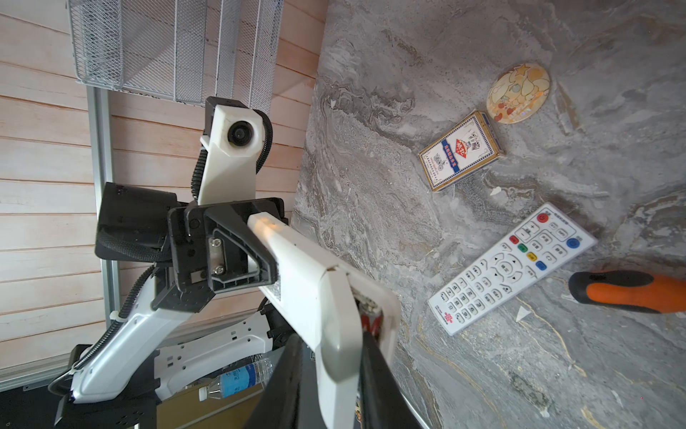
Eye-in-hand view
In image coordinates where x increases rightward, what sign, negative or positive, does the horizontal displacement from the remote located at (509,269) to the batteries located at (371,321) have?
negative
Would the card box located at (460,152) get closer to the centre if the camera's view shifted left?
no
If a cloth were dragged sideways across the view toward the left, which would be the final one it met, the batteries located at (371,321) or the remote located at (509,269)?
the batteries
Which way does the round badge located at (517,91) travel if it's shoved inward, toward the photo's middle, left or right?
left
